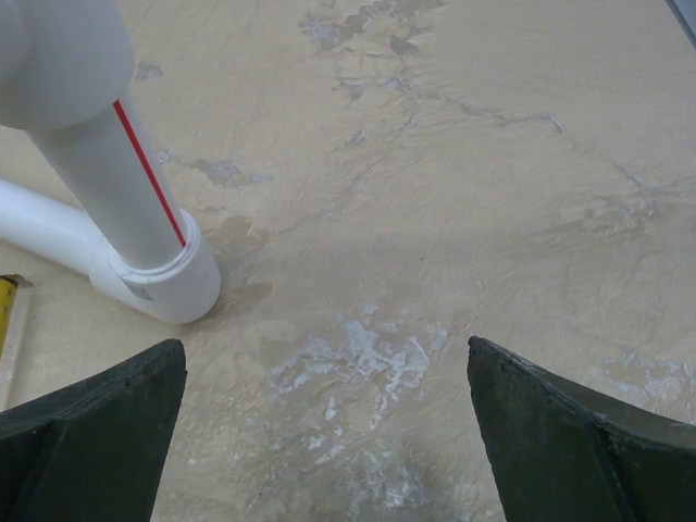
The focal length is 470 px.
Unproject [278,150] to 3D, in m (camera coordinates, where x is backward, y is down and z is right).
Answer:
(-0.251, -0.059, -0.037)

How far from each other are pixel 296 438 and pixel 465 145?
0.568 feet

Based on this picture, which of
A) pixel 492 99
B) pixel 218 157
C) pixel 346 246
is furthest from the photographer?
pixel 492 99

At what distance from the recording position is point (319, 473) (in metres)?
0.18

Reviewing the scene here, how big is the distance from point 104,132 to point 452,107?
0.21 m

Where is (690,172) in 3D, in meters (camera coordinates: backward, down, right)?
(-0.253, -0.047, 0.180)

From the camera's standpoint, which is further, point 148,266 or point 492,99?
point 492,99

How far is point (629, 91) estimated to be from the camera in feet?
0.92

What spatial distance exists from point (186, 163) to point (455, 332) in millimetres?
160

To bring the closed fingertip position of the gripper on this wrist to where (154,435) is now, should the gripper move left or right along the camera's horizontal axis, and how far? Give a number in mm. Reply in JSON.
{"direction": "left", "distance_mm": 43}

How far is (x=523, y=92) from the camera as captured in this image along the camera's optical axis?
27.8 cm

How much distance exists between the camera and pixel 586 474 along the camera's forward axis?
80 mm

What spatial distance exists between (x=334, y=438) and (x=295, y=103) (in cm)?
18.2

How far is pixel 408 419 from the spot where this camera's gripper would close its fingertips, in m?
0.06

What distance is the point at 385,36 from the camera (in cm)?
29.8

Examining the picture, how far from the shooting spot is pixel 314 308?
0.21 metres

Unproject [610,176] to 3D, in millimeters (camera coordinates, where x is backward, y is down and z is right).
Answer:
(-250, -44, 137)

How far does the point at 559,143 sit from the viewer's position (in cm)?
26.0

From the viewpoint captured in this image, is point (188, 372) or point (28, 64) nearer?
point (28, 64)

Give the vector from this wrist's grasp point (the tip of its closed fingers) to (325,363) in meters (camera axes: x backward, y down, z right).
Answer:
(-0.050, 0.015, -0.002)

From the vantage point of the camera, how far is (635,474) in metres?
0.07

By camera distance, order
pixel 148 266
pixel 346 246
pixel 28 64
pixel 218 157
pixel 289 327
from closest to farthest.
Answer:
pixel 28 64 < pixel 148 266 < pixel 289 327 < pixel 346 246 < pixel 218 157

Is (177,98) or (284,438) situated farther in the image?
(177,98)

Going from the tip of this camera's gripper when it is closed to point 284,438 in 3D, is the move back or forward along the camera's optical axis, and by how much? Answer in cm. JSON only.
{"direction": "forward", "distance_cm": 3.5}

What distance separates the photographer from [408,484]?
0.578 ft

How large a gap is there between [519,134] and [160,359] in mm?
222

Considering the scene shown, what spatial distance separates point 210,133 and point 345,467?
183mm
